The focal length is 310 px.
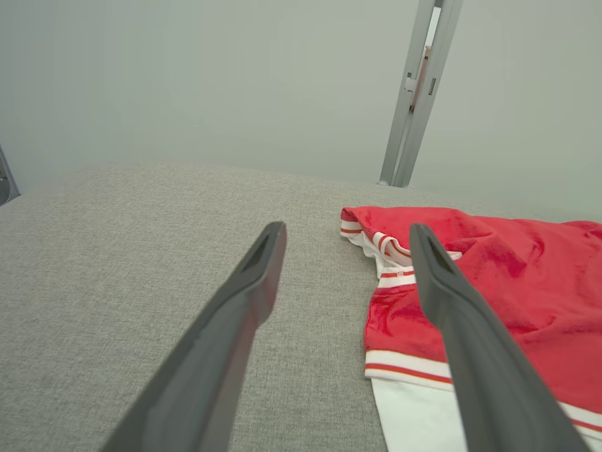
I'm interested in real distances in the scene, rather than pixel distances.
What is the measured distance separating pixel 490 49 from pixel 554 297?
56.6 centimetres

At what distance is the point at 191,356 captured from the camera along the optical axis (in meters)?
0.065

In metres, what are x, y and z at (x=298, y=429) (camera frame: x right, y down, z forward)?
(-0.001, 0.115, 0.177)

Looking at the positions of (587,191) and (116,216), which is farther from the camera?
(587,191)

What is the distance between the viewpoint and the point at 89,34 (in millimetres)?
649

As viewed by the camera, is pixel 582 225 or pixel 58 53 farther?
pixel 58 53

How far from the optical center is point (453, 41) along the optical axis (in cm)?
57.8

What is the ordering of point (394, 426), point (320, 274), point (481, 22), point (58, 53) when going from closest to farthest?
point (394, 426) < point (320, 274) < point (481, 22) < point (58, 53)

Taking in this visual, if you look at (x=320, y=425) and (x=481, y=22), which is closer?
(x=320, y=425)

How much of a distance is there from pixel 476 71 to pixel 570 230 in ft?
1.410

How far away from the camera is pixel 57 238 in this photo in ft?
0.979

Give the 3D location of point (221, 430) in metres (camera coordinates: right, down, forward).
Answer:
(-0.016, 0.043, 0.066)

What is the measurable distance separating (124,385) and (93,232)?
17.0 cm

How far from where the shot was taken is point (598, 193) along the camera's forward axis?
0.719 m

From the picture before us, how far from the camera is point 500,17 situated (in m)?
0.545

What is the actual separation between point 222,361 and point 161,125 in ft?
2.582

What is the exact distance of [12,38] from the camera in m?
0.663

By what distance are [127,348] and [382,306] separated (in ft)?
0.583

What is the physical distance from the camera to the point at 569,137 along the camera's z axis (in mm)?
649

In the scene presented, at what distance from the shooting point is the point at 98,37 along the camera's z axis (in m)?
0.650

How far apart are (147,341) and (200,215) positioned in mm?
149

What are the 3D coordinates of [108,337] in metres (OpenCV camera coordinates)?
(-0.127, 0.074, 0.217)

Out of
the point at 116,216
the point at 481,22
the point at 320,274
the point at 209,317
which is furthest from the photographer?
the point at 481,22
